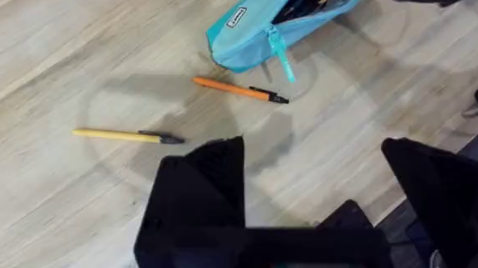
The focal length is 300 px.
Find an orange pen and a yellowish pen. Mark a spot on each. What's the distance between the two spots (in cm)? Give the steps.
Orange pen: at (239, 90), depth ~ 44.4 cm
Yellowish pen: at (127, 136), depth ~ 41.7 cm
Gap in the image plane ~ 16.7 cm
Depth gap = 44.4 - 41.7 = 2.7 cm
Straight-line distance = sqrt(gap in the image plane**2 + depth gap**2) = sqrt(16.7**2 + 2.7**2) = 16.9 cm
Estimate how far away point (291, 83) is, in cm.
46.9
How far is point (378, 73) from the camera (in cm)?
50.2
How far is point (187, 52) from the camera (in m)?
0.433
